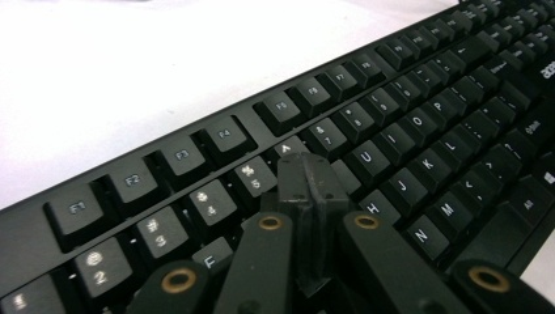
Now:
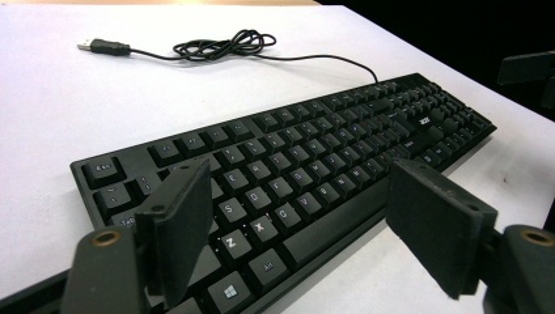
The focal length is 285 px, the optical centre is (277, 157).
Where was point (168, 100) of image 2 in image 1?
[112, 69]
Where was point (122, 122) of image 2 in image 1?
[27, 126]
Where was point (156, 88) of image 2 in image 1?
[93, 47]
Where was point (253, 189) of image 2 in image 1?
hidden
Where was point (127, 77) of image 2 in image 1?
[43, 30]
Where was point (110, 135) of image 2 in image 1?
[2, 157]
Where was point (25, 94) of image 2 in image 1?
out of view
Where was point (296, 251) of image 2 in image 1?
out of view
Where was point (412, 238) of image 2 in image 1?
on the gripper
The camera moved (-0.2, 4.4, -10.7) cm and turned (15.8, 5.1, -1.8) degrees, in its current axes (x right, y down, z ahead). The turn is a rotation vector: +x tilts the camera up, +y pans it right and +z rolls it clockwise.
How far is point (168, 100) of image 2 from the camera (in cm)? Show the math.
In image 1: (112, 69)
Lens distortion: small
Corrected for the turn = (112, 69) rotated by (-15.8, -5.1, 1.8) degrees = (87, 142)
Shift in x = 87 − 168 = -81 px
Pixels from centre = 87 − 277 = -190 px
Depth = (focal length × move right − pixels from centre × move ahead) / shift = (285 × (-0.2) − (-190) × (-10.7)) / (-81) = (-57 − 2033) / (-81) = -2090 / (-81) = 25.8 cm
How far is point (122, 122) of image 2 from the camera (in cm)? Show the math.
In image 1: (27, 126)
Lens distortion: small
Corrected for the turn = (27, 126) rotated by (-15.8, -5.1, 1.8) degrees = (-23, 197)
Shift in x = -23 − 122 = -145 px
Pixels from centre = -23 − 277 = -300 px
Depth = (focal length × move right − pixels from centre × move ahead) / shift = (285 × (-0.2) − (-300) × (-10.7)) / (-145) = (-57 − 3210) / (-145) = -3267 / (-145) = 22.5 cm
